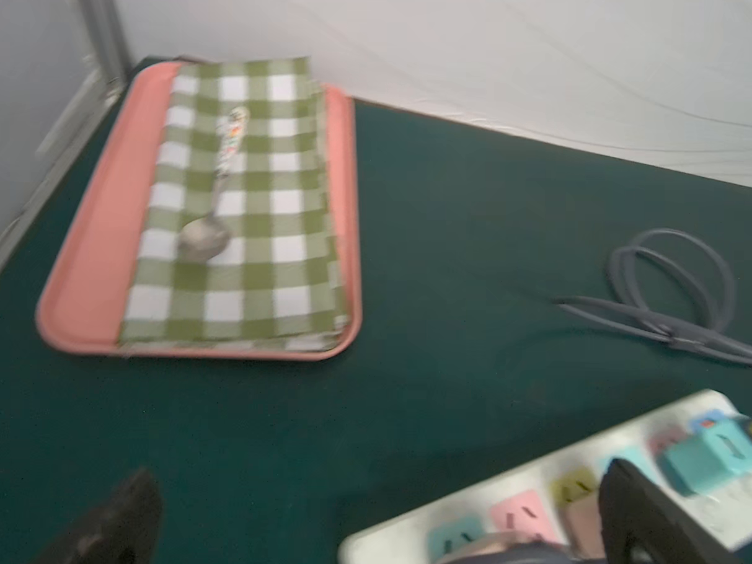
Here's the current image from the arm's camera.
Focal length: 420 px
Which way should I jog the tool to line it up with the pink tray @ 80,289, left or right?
left
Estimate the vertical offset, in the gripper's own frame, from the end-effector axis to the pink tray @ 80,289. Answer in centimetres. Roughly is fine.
down by 6
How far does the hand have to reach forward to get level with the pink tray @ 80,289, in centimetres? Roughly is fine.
19
